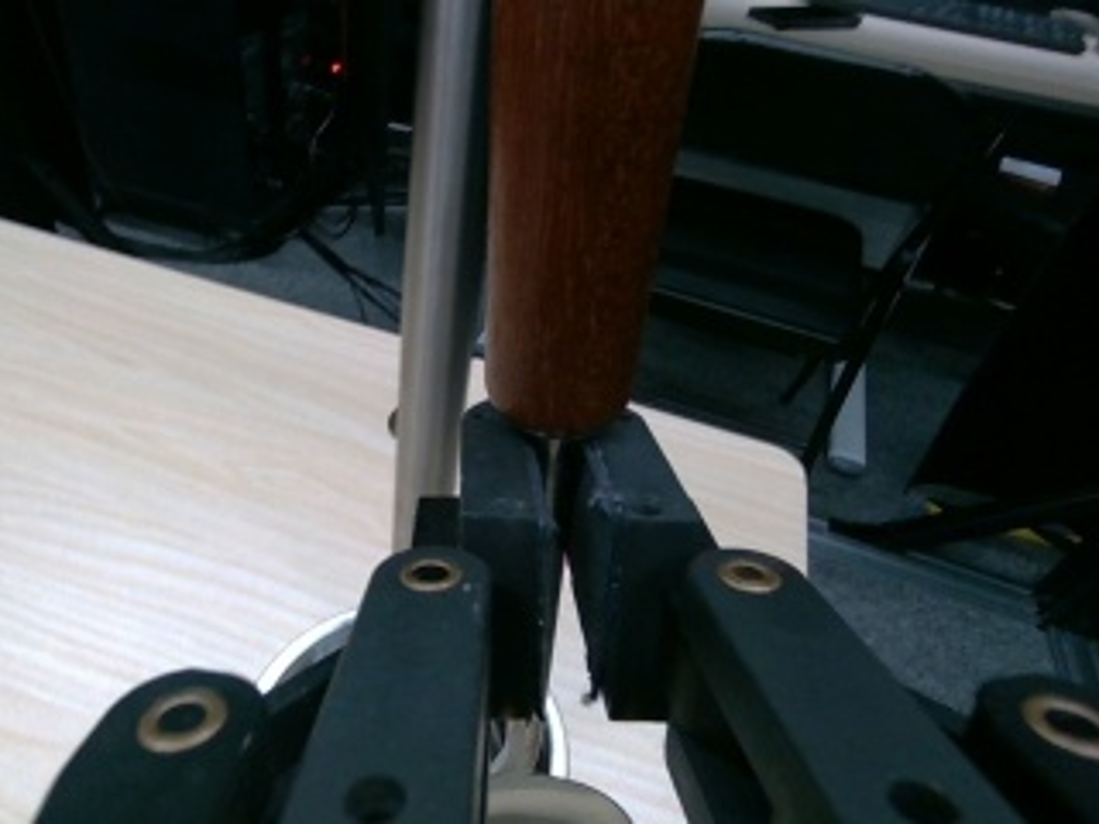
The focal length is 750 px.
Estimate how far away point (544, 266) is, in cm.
8.1
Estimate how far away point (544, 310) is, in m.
0.083
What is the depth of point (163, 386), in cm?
50.9
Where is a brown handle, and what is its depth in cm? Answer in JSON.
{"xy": [588, 56], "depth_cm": 6.9}
